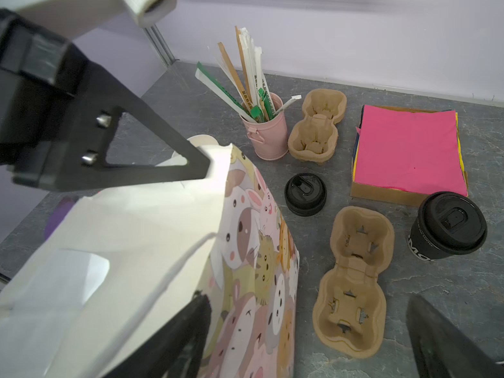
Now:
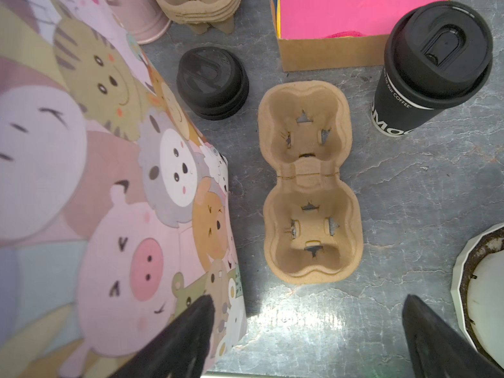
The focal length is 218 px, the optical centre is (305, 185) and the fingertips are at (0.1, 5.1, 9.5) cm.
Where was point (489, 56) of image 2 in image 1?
[483, 230]
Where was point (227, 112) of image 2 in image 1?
[309, 213]
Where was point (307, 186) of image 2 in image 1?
[353, 277]
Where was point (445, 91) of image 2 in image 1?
[454, 244]
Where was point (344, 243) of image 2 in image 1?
[368, 332]
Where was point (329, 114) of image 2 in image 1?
[379, 234]
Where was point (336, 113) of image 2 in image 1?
[385, 237]
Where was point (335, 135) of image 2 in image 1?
[381, 251]
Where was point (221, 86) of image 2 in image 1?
[311, 198]
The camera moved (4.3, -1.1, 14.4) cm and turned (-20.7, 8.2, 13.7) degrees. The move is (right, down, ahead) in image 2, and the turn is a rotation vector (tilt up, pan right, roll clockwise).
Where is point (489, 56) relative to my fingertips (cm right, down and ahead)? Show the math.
Match in image 1: (483, 230)
Lens distortion: small, but non-square pixels can throw off triangulation
Depth ≈ 17.2 cm
Right of the camera ≈ 14.6 cm
Down from the camera ≈ -9.6 cm
From the fingertips = (right, down, depth) − fingertips = (14.6, -9.6, 17.2) − (0.1, 5.1, 9.5) = (14.5, -14.7, 7.7) cm
Between the fingers? no
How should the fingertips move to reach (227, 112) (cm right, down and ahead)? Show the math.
Match in image 1: (309, 213)
Lens distortion: small
With the camera's turn undone = (309, 213) rotated by (20.7, -8.2, -13.7) degrees = (274, 136)
Parallax in x = 274 − 227 = 47 px
Pixels from centre = 274 − 305 = -31 px
Depth = (focal length × move right − pixels from centre × move ahead) ÷ parallax = (218 × 4.3 − (-31) × 14.4) ÷ 47 = (937.4 − (-446.4)) ÷ 47 = 1383.8 ÷ 47 = 29.4 cm
Right of the camera ≈ -10.6 cm
Down from the camera ≈ -9.2 cm
From the fingertips = (right, down, depth) − fingertips = (-10.6, -9.2, 29.4) − (0.1, 5.1, 9.5) = (-10.7, -14.3, 19.9) cm
Between the fingers? no
